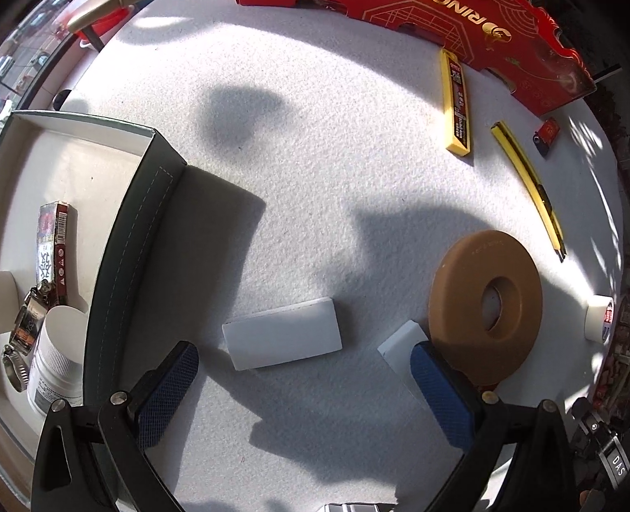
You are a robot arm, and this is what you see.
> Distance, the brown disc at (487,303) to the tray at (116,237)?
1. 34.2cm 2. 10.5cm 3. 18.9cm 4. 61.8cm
3
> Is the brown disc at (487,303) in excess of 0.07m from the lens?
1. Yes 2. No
1
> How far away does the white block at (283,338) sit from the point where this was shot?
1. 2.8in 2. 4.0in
2
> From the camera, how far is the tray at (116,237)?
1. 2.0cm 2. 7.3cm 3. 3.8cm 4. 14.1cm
2
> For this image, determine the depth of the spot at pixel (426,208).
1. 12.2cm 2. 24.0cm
1
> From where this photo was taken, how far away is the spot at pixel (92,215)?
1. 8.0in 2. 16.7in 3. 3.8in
3
